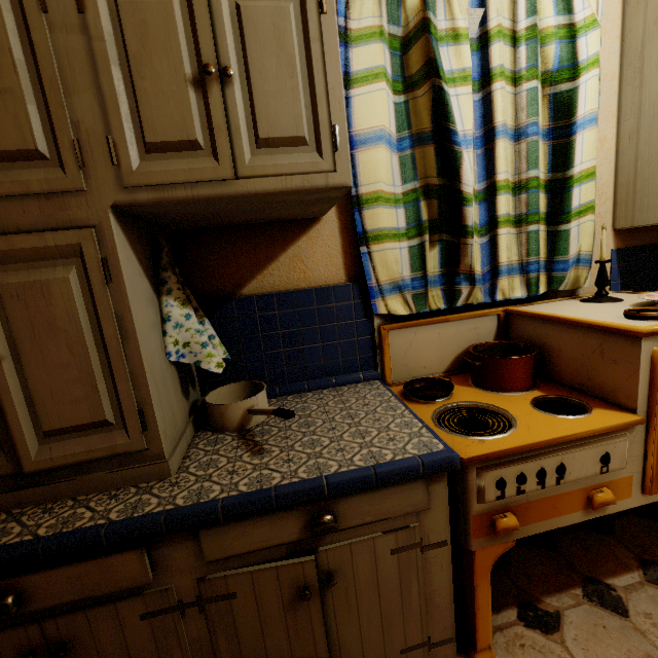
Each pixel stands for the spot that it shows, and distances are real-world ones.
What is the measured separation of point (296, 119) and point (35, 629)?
140 cm

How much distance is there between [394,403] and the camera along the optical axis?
4.02 feet

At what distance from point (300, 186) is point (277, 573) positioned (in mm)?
1013

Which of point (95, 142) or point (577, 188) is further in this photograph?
point (577, 188)

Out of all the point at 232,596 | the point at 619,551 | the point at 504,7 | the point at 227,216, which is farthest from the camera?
the point at 619,551

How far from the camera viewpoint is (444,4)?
125cm

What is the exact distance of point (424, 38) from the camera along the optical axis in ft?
4.02

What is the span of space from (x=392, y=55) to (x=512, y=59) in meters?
0.51

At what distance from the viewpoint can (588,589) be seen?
1.28 metres

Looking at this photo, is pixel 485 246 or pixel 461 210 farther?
pixel 485 246

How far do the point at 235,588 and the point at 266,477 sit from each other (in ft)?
0.95

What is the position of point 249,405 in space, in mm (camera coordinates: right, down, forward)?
(-281, 270, 1161)

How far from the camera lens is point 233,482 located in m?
0.87

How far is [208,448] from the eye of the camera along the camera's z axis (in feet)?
3.47

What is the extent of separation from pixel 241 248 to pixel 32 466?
0.94m

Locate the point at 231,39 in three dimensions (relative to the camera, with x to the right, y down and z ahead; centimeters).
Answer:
(-24, -70, 80)

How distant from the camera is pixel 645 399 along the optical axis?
103 centimetres

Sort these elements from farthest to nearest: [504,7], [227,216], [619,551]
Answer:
[619,551] → [504,7] → [227,216]

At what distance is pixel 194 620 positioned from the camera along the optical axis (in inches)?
33.9

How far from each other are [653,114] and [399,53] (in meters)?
1.13

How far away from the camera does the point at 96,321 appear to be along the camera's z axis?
33.1 inches

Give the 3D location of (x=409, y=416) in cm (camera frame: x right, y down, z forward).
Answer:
(27, 30, 111)

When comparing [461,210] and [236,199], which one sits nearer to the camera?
[236,199]
